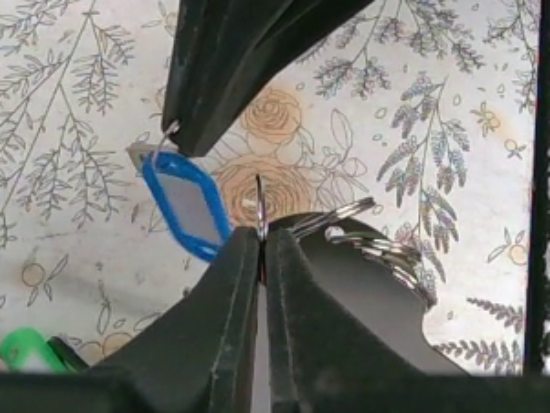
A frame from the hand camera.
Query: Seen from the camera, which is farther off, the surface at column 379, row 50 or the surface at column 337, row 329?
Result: For the surface at column 379, row 50 versus the surface at column 337, row 329, the deeper object is the surface at column 379, row 50.
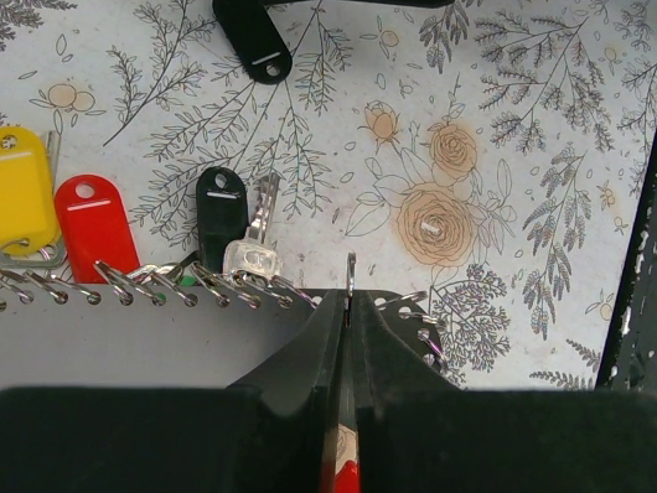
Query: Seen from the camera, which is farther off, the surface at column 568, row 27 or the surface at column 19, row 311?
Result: For the surface at column 568, row 27 versus the surface at column 19, row 311, the deeper object is the surface at column 568, row 27.
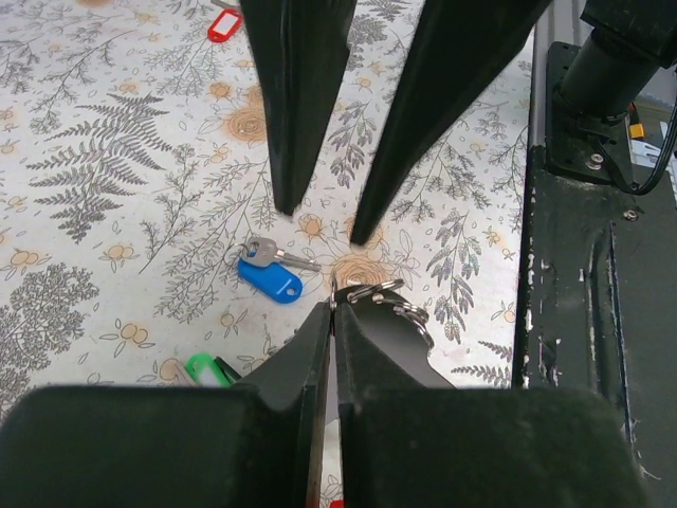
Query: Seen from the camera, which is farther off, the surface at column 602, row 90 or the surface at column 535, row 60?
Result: For the surface at column 602, row 90 versus the surface at column 535, row 60, the deeper object is the surface at column 535, row 60.
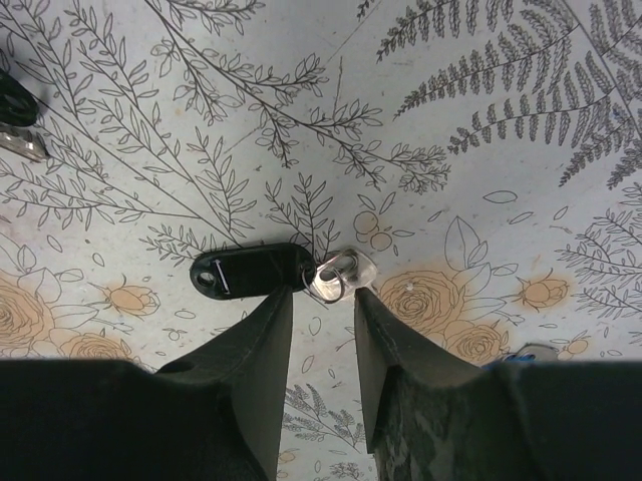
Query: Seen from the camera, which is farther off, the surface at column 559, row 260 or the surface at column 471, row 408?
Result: For the surface at column 559, row 260 versus the surface at column 471, row 408, the deeper object is the surface at column 559, row 260.
